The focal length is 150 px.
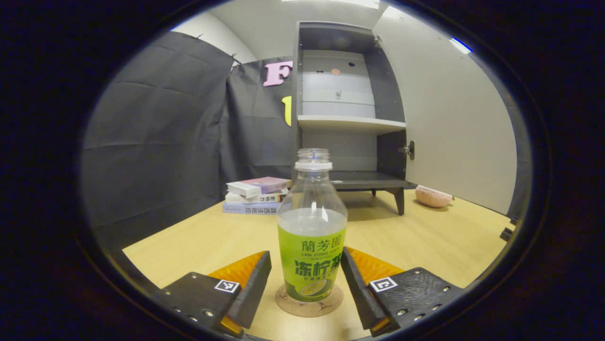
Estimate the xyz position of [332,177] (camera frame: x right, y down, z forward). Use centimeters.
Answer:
(10.5, 2.4, 50.3)

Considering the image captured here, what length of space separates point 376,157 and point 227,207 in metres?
0.691

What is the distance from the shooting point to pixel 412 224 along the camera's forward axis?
35.2 cm

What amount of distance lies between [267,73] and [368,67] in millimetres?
907

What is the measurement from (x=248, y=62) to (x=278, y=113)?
0.865 m

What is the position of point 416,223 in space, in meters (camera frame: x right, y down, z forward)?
(0.363, 0.190, 0.350)

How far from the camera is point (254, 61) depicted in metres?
1.084

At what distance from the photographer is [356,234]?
35.4 centimetres

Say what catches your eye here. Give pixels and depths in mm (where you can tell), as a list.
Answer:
- bottle (312, 237): 106 mm
- coaster (309, 305)

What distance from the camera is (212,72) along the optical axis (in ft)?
2.754

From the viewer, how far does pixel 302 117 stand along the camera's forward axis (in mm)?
397

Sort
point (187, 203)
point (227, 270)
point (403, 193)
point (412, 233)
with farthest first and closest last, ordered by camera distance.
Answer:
1. point (187, 203)
2. point (403, 193)
3. point (412, 233)
4. point (227, 270)

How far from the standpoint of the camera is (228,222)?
425 millimetres

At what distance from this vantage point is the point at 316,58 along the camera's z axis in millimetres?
626

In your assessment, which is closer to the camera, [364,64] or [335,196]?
[335,196]

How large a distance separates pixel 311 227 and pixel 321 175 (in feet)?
0.160

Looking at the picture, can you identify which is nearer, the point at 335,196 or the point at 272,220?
the point at 335,196

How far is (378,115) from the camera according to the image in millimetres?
616
